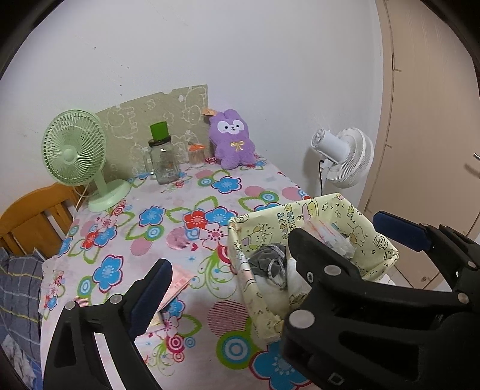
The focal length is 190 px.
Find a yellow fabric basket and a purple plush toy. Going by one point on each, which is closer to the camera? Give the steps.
Yellow fabric basket: pixel (369, 231), depth ≈ 21.9 cm
Purple plush toy: pixel (232, 138), depth ≈ 55.6 cm
Compare the depths: 21.9 < 55.6
Answer: yellow fabric basket
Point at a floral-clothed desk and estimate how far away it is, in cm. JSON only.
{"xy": [168, 192], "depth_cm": 49.9}
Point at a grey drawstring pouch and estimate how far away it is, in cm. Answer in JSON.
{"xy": [264, 261], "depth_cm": 23.8}
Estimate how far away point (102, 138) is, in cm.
34.2
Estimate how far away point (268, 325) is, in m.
0.135
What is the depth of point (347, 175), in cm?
65.2
